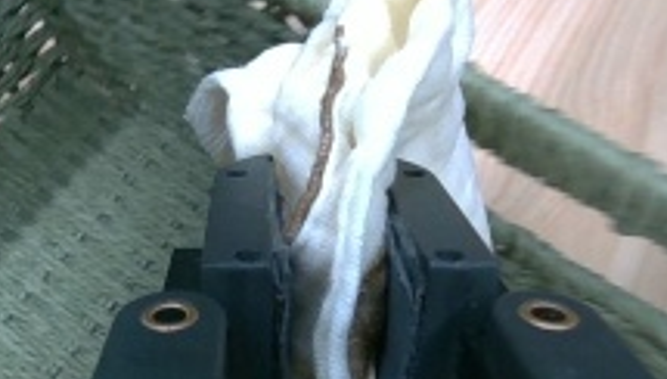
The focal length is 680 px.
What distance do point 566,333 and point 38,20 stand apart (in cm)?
23.6

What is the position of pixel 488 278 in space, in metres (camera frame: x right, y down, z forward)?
(0.017, 0.010, 0.078)

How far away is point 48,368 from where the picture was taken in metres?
0.219

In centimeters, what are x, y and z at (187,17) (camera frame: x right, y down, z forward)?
(-3.9, -4.5, 17.8)

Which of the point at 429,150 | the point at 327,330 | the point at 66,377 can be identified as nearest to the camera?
the point at 327,330

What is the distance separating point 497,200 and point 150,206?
12.9 cm

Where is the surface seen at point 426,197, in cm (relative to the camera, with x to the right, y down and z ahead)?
(1.2, 0.1, 9.3)

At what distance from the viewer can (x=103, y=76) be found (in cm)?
26.6

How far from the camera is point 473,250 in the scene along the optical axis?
81 millimetres

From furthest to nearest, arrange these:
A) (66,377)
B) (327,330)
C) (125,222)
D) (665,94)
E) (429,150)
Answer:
(665,94), (125,222), (66,377), (429,150), (327,330)

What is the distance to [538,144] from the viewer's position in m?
0.131

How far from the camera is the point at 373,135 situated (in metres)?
0.093

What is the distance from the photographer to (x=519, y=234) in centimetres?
17.9

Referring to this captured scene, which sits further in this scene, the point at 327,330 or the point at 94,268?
the point at 94,268

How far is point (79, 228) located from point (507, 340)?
207 millimetres

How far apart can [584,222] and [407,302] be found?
0.625 feet

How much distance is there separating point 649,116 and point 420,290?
0.751 feet

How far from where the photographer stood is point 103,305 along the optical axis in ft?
0.755

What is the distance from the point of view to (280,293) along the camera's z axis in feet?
0.266

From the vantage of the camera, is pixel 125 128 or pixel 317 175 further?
pixel 125 128

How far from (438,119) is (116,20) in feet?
0.465

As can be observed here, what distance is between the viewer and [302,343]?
0.086 meters

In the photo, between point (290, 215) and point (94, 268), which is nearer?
point (290, 215)
